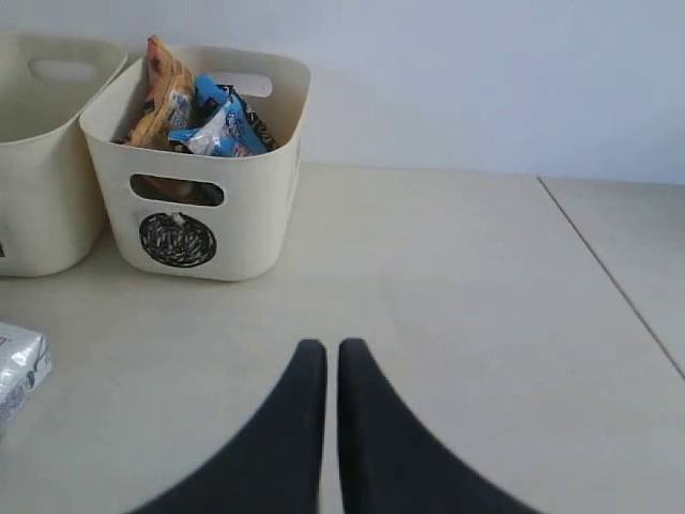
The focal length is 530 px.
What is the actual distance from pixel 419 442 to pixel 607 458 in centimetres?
39.9

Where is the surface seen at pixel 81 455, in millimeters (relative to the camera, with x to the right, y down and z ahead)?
(-176, 150, 362)

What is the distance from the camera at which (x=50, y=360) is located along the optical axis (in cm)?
41.0

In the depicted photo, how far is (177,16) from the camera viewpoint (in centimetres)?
58.0

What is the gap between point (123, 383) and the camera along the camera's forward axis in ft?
1.347

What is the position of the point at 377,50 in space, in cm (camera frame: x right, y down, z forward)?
(4.2, -21.3, 61.3)

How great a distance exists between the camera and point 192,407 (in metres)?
0.400

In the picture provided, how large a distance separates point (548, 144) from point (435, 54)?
0.681ft

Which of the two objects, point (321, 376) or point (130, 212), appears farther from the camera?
point (130, 212)

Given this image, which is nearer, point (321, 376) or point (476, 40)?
point (321, 376)

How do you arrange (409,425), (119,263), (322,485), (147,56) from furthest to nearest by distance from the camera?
1. (147,56)
2. (119,263)
3. (322,485)
4. (409,425)

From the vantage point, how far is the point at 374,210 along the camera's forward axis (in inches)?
25.06

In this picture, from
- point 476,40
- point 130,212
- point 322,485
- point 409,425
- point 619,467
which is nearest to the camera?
point 409,425

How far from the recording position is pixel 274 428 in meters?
0.079

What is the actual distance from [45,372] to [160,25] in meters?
0.381

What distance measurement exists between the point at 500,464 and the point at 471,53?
17.57 inches

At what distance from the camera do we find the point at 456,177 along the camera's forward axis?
2.363ft

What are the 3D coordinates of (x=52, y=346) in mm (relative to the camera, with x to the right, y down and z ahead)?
(-233, 90, 431)

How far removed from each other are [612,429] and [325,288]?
0.269 m

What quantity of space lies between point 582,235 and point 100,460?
0.553 m

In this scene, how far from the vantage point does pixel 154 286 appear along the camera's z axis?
1.631 feet

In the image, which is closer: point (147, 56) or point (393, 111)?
point (147, 56)

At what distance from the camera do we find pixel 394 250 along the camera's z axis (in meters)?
0.578
